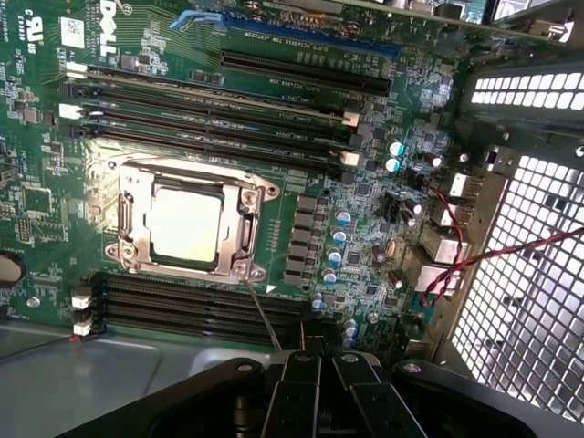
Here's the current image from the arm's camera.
At which pixel can you see the green motherboard, and how far away, in cm?
Answer: (365, 196), 21.7 cm
Can you see the cpu?
Answer: Yes
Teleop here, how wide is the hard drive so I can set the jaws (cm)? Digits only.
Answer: Hard drive not visible
